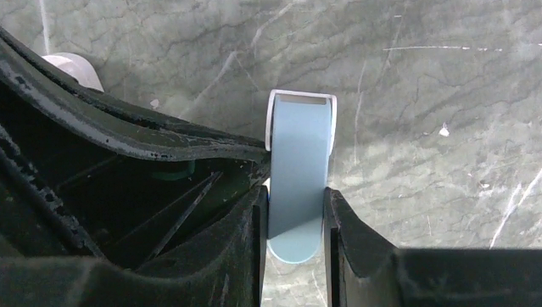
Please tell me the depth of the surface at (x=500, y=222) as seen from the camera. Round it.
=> 7 inches
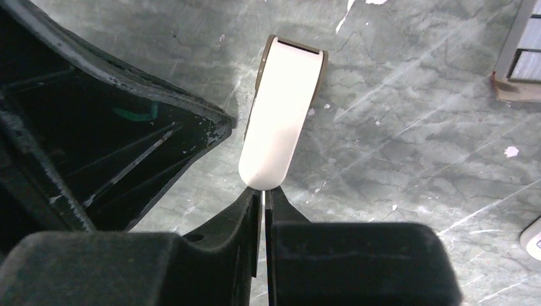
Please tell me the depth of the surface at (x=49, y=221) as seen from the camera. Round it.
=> 3 inches
